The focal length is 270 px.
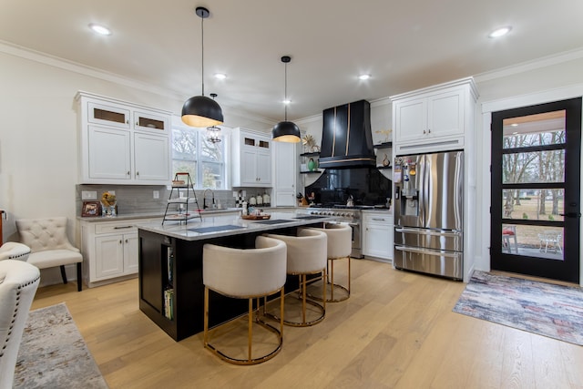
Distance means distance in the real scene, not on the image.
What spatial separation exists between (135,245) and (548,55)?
592 centimetres

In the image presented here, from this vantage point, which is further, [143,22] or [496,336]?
[143,22]

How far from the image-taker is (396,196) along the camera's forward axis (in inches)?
159

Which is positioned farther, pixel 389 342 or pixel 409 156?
pixel 409 156

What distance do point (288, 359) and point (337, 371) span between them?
1.15 feet

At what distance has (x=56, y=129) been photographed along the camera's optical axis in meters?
3.47

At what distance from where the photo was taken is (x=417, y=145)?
12.8ft

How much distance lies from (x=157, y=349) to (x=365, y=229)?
11.5 ft

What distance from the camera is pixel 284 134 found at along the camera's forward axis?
325cm

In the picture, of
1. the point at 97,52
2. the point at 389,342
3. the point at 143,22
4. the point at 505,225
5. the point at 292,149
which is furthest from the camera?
the point at 292,149

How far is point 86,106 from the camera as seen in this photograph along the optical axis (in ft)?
11.2

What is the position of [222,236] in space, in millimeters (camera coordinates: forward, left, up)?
(2170, 555, -338)

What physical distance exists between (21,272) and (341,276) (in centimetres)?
333

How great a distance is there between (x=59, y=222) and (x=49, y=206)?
25cm

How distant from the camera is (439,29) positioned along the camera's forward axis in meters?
2.82

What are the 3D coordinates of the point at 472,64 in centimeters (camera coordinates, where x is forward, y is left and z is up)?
(361, -243, 175)

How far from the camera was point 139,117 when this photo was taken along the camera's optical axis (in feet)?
12.7

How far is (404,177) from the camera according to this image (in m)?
3.96

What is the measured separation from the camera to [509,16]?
8.60 ft

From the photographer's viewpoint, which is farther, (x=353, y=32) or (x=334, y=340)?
(x=353, y=32)

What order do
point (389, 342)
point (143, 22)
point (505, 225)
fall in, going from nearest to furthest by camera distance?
point (389, 342) < point (143, 22) < point (505, 225)

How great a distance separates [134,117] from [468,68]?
15.5 ft

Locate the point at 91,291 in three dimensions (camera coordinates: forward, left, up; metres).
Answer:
(3.19, 2.37, -1.16)
